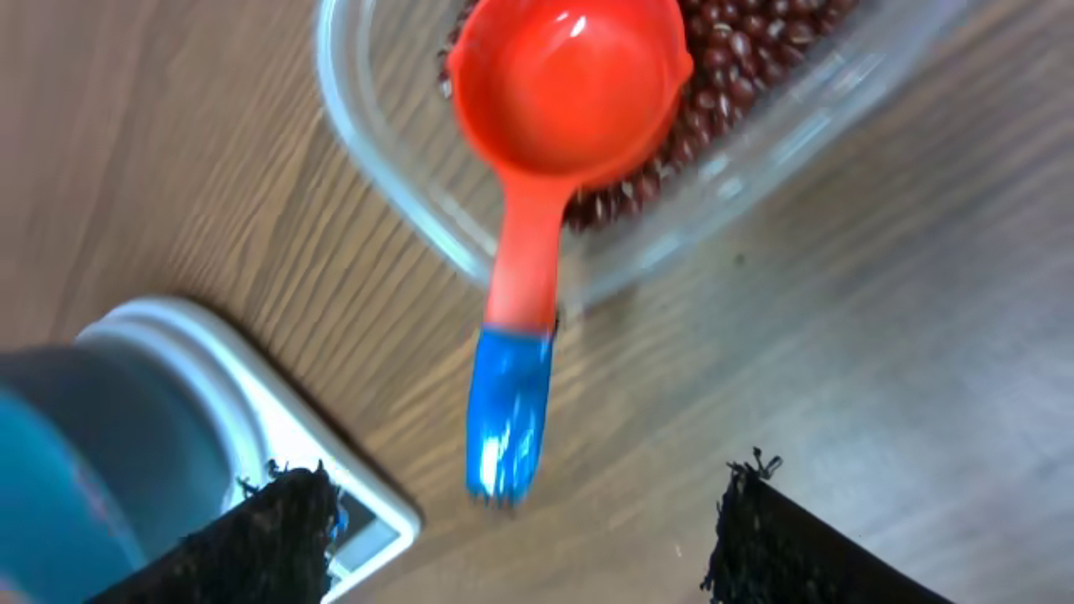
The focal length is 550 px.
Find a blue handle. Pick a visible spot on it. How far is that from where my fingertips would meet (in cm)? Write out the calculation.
Where the fingertips would meet: at (531, 499), depth ≈ 9.5 cm
Blue handle: at (512, 363), depth ≈ 15.1 cm
Forward = object depth - fingertip depth = 15.1 - 9.5 = 5.6 cm
Right of the fingertips ≈ -0.5 cm
Down from the fingertips ≈ -1.7 cm
Total distance = sqrt(forward^2 + right^2 + down^2) = sqrt(5.6^2 + (-0.5)^2 + (-1.7)^2) = 5.9 cm
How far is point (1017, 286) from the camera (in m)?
0.176
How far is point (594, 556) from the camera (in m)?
0.279
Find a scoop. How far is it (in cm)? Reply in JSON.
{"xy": [573, 67], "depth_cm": 16.5}
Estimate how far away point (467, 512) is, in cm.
30.0
